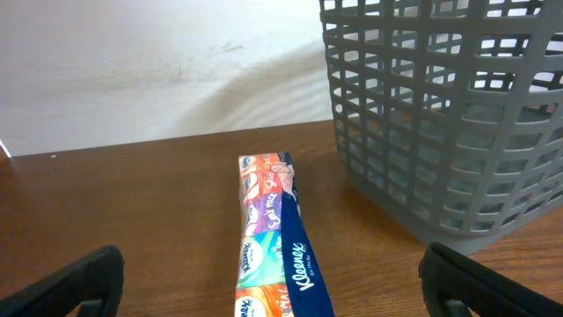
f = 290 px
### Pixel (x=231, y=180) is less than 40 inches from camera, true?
yep

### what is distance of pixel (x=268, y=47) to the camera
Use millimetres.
approx. 554 millimetres

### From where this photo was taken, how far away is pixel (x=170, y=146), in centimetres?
approx. 59.3 centimetres

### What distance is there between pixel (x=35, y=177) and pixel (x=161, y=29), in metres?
approx. 0.365 metres

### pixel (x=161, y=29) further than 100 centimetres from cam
nope

